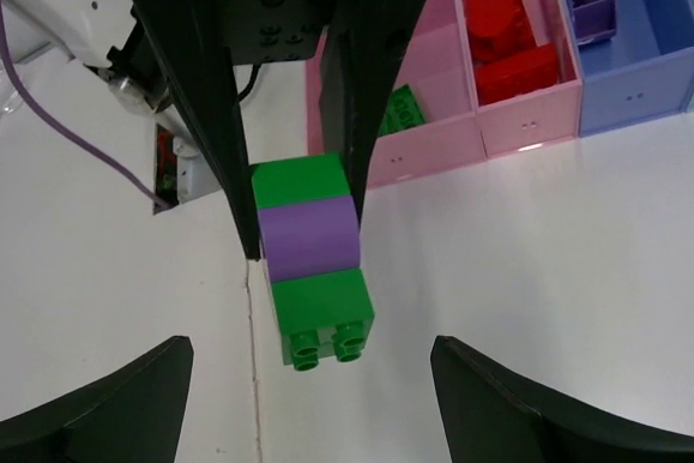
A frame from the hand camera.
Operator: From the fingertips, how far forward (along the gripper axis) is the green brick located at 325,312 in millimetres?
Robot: Close to 12 mm.
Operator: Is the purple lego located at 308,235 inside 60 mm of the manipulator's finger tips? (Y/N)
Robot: Y.
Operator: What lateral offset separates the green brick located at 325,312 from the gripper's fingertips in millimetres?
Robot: It comes to 5 mm to the right.
